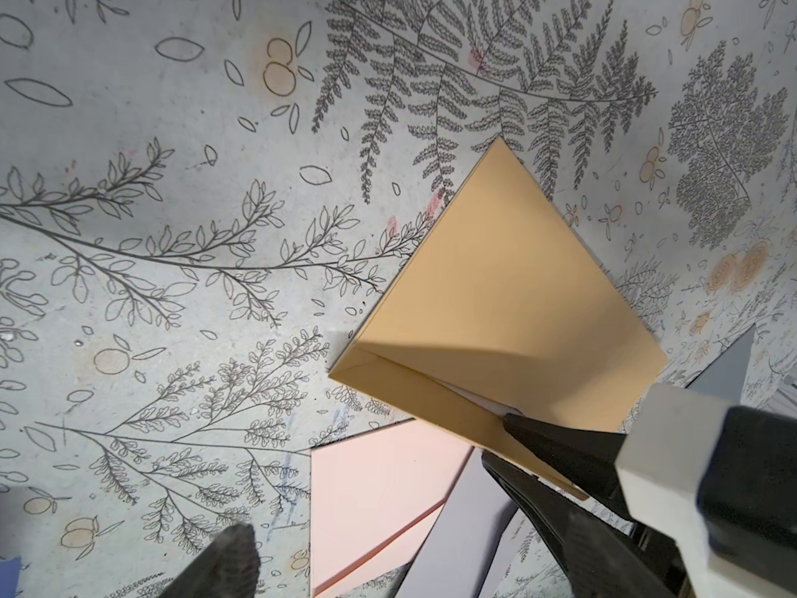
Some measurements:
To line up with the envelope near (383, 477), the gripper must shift left.
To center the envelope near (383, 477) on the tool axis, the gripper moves 1 centimetre left and 8 centimetres down.
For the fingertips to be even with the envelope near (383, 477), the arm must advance 9 centimetres.
